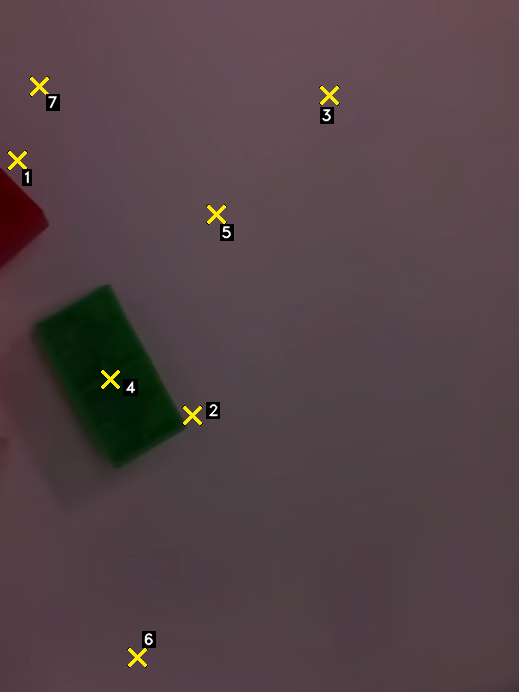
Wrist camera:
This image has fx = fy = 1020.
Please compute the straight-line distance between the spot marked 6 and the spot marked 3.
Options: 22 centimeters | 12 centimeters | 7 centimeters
12 centimeters
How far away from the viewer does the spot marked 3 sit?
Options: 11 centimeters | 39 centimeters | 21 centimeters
21 centimeters
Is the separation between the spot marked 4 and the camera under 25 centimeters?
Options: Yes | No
Yes
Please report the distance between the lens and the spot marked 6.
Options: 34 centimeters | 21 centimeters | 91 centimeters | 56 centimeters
21 centimeters
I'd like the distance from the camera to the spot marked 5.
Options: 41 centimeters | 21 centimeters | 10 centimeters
21 centimeters
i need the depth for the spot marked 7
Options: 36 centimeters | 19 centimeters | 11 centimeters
19 centimeters
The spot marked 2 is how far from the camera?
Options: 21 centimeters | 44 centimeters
21 centimeters
